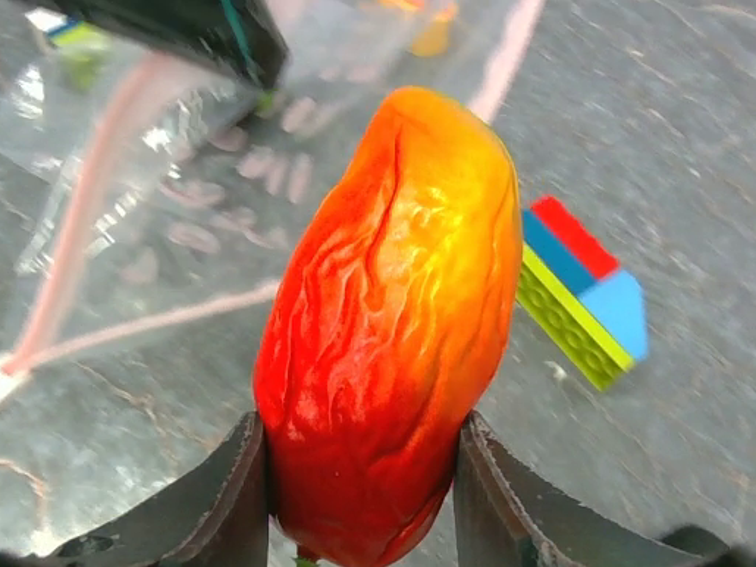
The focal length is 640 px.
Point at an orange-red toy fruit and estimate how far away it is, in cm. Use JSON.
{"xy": [383, 342], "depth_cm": 12.4}
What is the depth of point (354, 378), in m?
0.12
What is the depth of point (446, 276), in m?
0.13
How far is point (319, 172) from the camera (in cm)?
41.7
